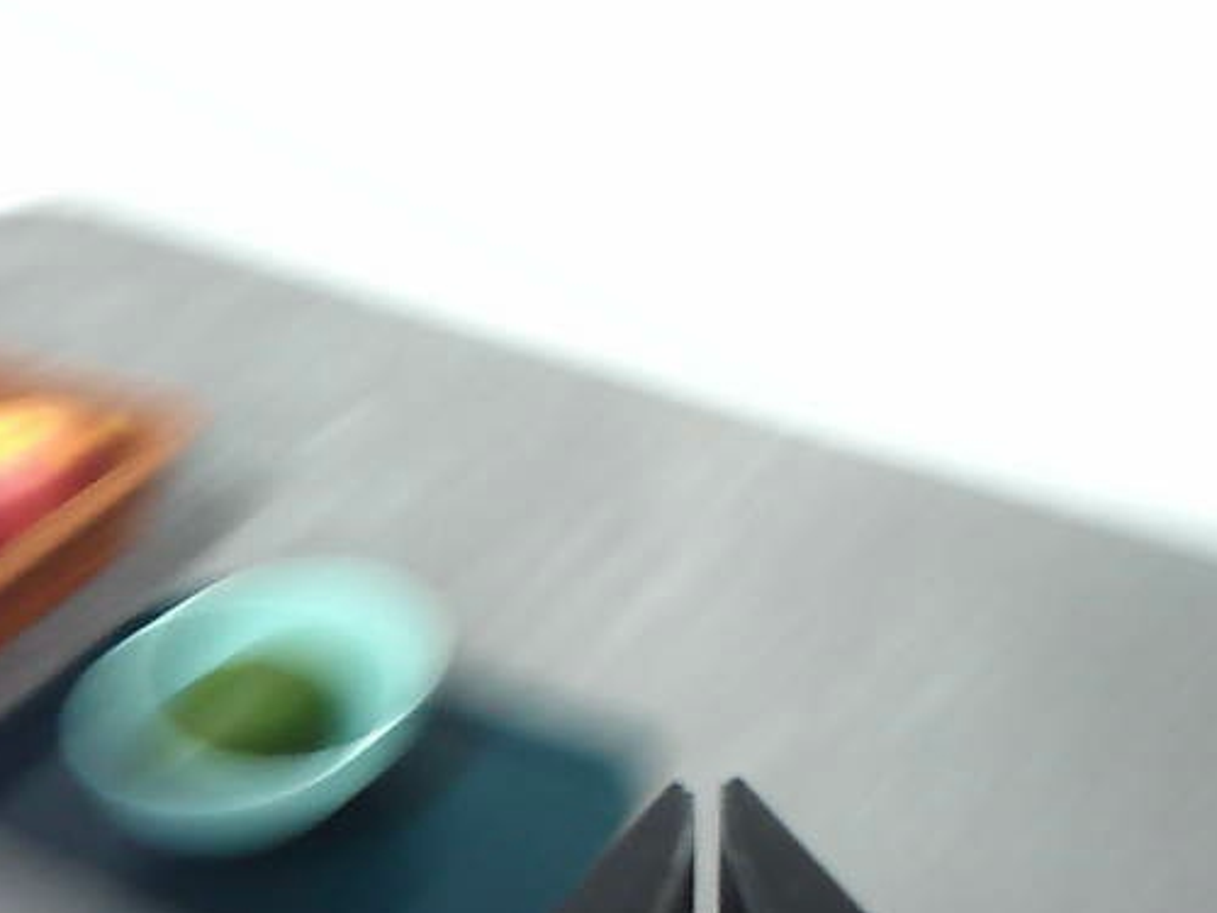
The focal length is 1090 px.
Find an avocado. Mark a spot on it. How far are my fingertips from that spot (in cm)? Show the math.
Where the fingertips would meet: at (709, 817), depth: about 12.3 cm
Avocado: at (256, 707), depth: about 43.4 cm
Forward = object depth - fingertip depth = 43.4 - 12.3 = 31.1 cm
Right of the fingertips: about -17.6 cm
Down from the fingertips: about 3.1 cm
Distance = sqrt(forward^2 + right^2 + down^2) = sqrt(31.1^2 + (-17.6)^2 + 3.1^2) = 35.9 cm
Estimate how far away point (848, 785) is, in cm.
51.1
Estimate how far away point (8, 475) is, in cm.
50.6
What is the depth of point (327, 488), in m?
0.652
